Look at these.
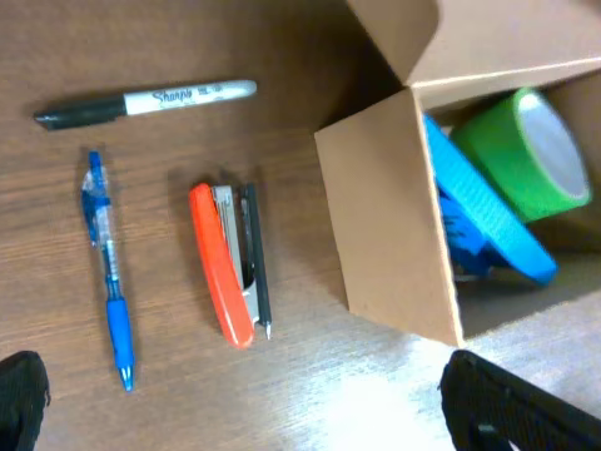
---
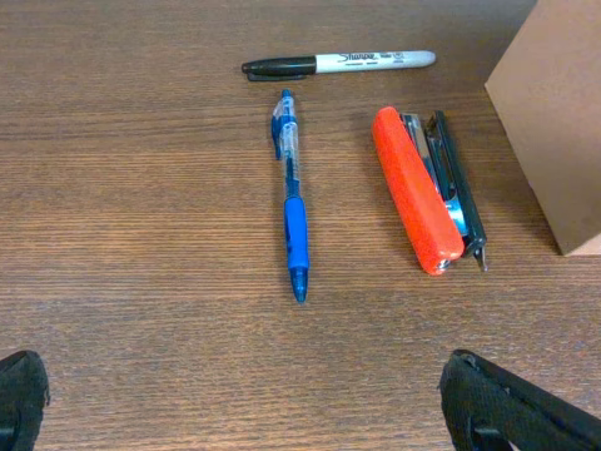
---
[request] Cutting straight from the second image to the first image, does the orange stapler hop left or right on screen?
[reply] left
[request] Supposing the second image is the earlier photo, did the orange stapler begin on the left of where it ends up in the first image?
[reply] no
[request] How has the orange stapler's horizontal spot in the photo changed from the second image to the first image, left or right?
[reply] left
